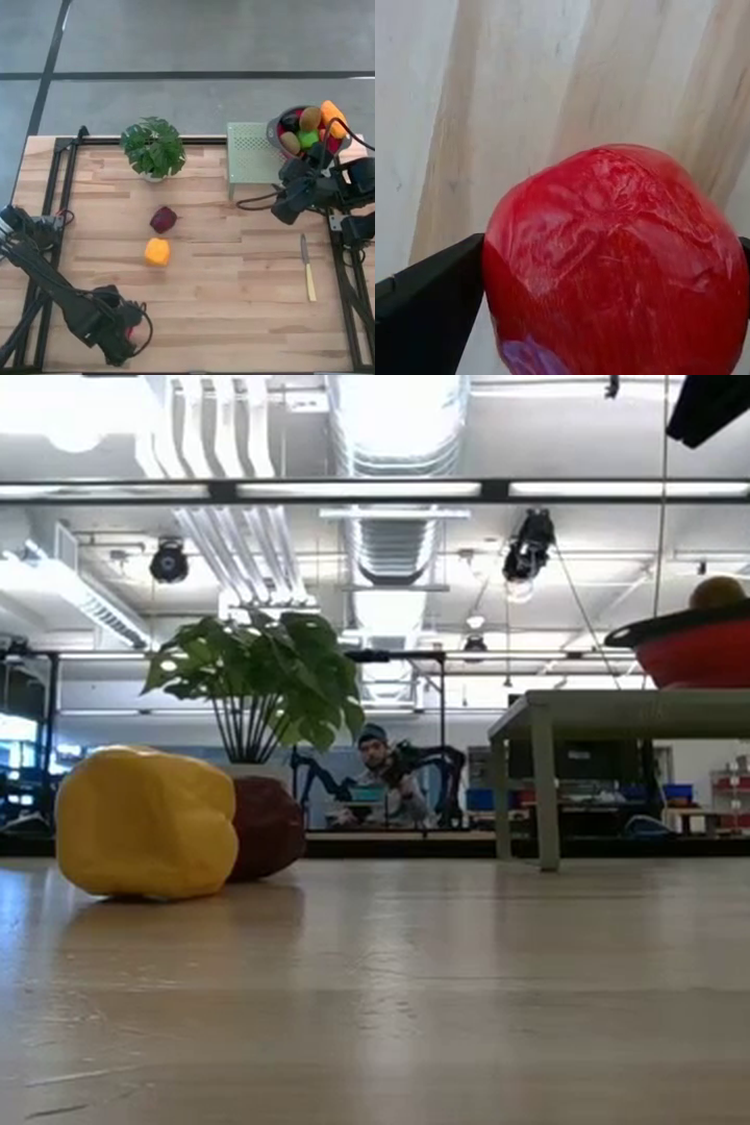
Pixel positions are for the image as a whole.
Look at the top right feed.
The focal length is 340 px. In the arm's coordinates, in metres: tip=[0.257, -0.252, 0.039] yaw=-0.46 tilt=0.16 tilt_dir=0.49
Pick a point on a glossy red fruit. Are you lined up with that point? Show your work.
Glossy red fruit: pixel (618, 250)
Going straight down, the gripper lands at: (610, 249)
Offset right in the image ≈ -0.004 m
Offset up in the image ≈ 0.013 m
Image right, in the arm's axes = (cos(yaw), sin(yaw)) = (cos(-0.46), sin(-0.46)) = (0.896, -0.444)
Image up, in the arm's axes = (-sin(yaw), cos(yaw)) = (0.444, 0.896)
Move = offset right × image right + offset up × image up = -0.004 × (0.896, -0.444) + 0.013 × (0.444, 0.896) = (0.002, 0.013) m
Target = tip + move = (0.257, -0.252) + (0.002, 0.013) = (0.259, -0.239) m
Distance to move = √(0.002² + 0.013²) = 0.013 m
Lined up (within 0.02 m)? 0.013 < 0.02, so yes
